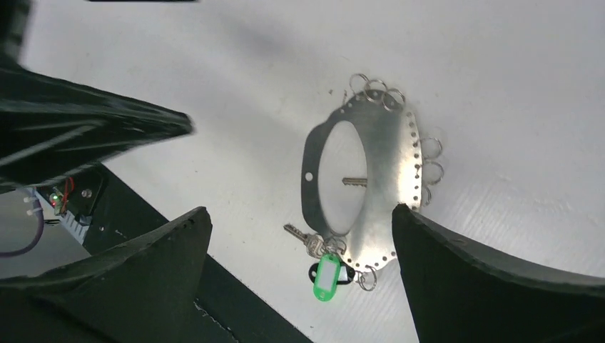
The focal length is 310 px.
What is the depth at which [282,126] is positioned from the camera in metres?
0.33

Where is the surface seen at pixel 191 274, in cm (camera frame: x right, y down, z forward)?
(-4.5, 4.0, 12.3)

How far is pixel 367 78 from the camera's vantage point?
0.30 metres

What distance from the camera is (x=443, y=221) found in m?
0.27

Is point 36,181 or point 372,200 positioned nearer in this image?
point 36,181

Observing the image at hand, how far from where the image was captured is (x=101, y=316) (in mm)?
68

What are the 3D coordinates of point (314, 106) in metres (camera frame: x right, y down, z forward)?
(0.012, -0.070, 0.319)

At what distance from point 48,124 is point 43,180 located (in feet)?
0.12

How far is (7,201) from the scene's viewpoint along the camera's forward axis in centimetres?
51.8

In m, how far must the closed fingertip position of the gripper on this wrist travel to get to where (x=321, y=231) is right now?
0.17

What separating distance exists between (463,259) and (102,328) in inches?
3.56

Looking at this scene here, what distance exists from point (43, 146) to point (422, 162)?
0.26m

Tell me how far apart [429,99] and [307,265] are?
0.20 metres

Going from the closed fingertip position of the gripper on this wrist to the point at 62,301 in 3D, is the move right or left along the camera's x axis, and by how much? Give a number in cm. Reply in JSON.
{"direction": "left", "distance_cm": 4.4}

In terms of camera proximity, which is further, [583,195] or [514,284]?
[583,195]

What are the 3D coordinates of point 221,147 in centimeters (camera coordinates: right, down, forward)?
(-9.6, -3.1, 36.1)

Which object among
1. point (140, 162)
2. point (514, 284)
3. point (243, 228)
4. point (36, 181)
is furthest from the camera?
point (140, 162)

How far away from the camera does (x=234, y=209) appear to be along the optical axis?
354 millimetres

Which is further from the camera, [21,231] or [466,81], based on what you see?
[21,231]

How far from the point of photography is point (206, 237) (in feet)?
0.47

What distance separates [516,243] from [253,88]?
0.29 m

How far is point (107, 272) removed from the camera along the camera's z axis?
71 mm

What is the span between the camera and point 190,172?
378mm

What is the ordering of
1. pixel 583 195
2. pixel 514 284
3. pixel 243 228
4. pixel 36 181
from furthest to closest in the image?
pixel 243 228 > pixel 583 195 > pixel 36 181 > pixel 514 284

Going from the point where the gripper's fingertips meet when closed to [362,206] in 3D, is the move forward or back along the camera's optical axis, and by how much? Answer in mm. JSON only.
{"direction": "forward", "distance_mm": 150}

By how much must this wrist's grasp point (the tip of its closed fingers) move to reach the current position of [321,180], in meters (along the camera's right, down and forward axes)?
(0.020, -0.011, 0.166)

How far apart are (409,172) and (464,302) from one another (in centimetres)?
21.2
